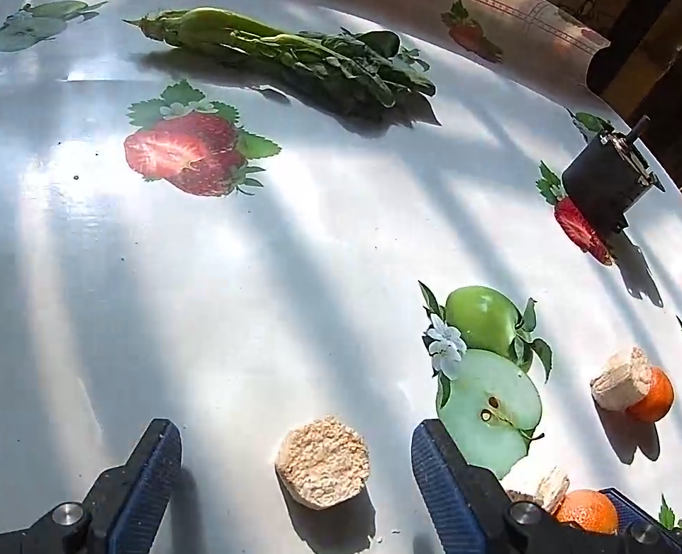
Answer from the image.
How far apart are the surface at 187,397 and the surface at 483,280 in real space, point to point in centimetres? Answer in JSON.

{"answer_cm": 15.0}

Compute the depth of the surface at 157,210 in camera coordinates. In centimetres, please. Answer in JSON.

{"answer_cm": 16.6}

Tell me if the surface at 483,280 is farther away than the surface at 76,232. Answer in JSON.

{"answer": true}

